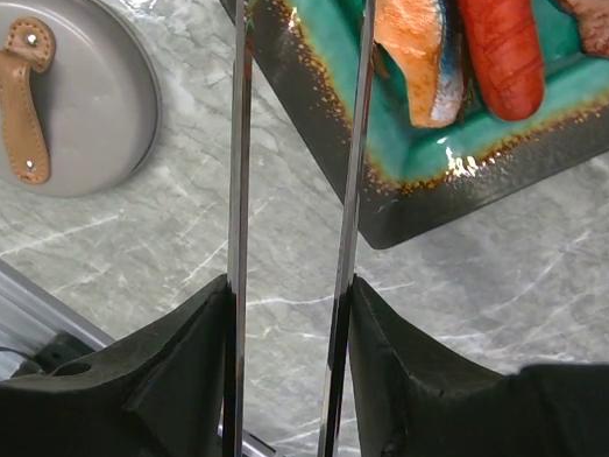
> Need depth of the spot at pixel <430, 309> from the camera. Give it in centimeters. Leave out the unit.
31.1
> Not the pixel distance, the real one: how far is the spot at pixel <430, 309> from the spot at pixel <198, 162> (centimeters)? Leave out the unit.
18.0
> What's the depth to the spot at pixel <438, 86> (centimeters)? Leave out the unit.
20.4
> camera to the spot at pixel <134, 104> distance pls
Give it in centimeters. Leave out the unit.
22.6
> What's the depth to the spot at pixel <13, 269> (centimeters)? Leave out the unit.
30.4
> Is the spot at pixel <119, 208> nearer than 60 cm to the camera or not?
Yes.
